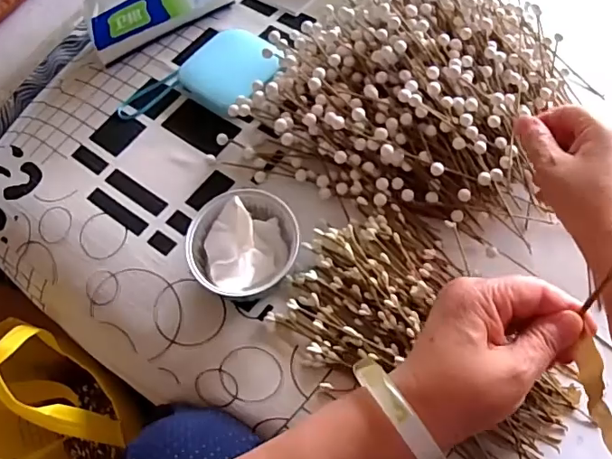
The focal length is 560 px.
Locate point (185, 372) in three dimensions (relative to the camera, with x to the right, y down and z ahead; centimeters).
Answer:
(-9.4, 10.2, 40.0)

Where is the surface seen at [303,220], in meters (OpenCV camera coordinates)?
(-0.002, -0.007, 0.438)

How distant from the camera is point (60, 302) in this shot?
456 millimetres

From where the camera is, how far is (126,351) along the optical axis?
1.407ft

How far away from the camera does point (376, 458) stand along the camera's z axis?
256mm

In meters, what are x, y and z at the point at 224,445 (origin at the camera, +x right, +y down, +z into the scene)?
(-0.057, 0.130, 0.328)

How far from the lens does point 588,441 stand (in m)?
0.362

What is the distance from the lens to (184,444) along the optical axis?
0.321m

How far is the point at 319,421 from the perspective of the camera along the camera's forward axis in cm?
26.8

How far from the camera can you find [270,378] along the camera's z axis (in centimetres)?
39.1

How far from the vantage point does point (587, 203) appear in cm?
31.5

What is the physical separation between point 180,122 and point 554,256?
0.353 metres

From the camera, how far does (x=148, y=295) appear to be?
423 mm
